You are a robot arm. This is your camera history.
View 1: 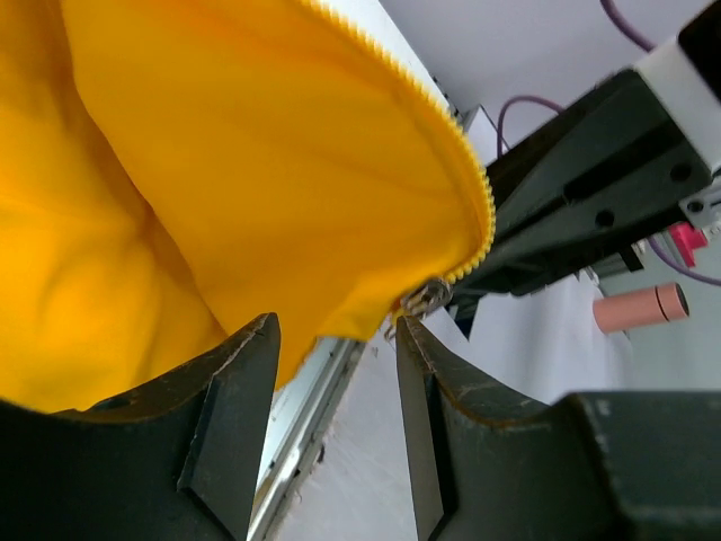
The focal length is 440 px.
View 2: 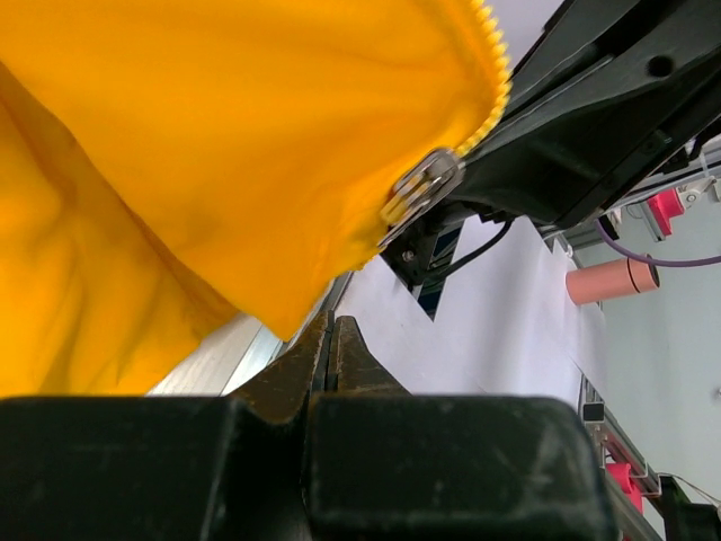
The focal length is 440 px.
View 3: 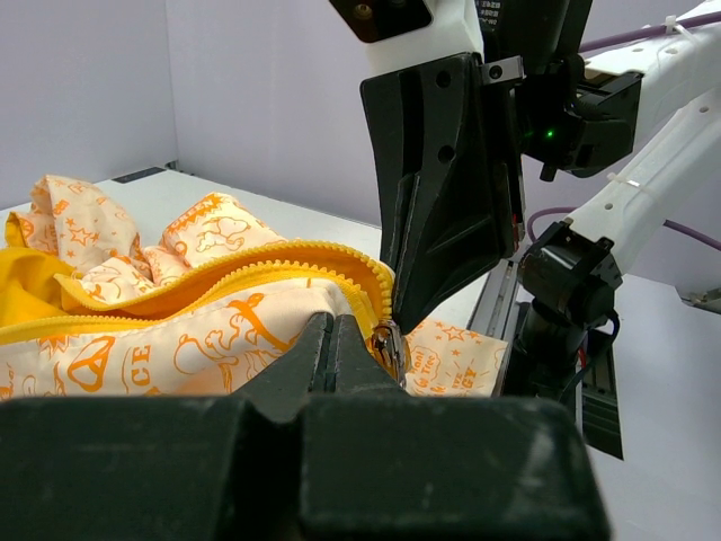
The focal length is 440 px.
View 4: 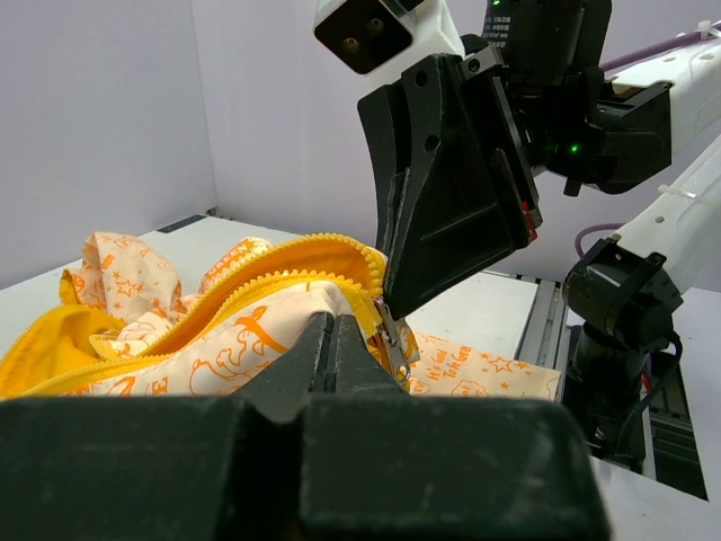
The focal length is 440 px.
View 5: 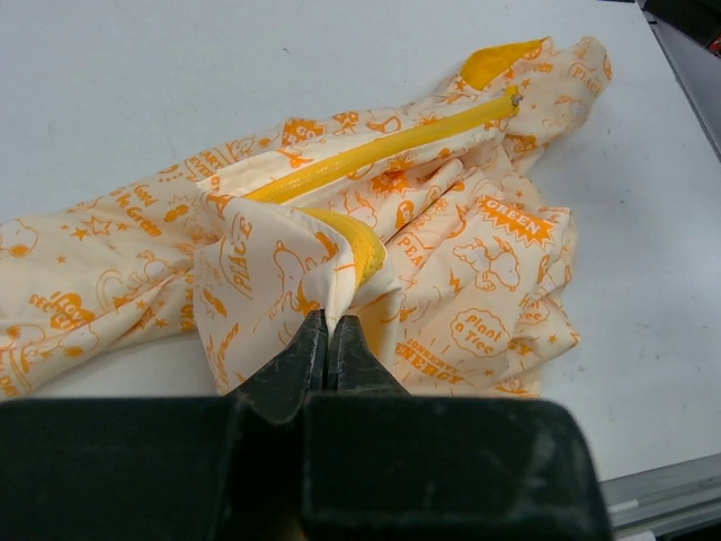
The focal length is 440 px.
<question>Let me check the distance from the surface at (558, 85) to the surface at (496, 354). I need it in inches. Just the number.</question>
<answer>13.5</answer>
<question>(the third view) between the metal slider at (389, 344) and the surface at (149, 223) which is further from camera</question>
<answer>surface at (149, 223)</answer>
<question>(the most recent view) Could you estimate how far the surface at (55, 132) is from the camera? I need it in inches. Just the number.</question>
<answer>17.4</answer>
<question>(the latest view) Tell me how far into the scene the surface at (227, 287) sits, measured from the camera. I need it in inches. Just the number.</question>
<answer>8.8</answer>
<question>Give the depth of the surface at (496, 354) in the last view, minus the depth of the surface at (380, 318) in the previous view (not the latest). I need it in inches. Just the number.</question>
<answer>7.3</answer>
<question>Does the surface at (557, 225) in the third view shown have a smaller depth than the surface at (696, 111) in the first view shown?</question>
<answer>no</answer>
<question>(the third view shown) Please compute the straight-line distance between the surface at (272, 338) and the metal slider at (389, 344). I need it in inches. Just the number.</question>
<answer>1.9</answer>
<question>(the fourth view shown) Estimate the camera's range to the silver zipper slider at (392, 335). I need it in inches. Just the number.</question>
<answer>7.1</answer>
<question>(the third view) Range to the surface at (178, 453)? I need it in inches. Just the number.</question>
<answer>1.3</answer>
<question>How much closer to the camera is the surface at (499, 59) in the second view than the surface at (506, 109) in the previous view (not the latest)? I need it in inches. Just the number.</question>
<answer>3.5</answer>
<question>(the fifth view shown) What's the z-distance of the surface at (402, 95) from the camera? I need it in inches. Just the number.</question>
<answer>21.5</answer>
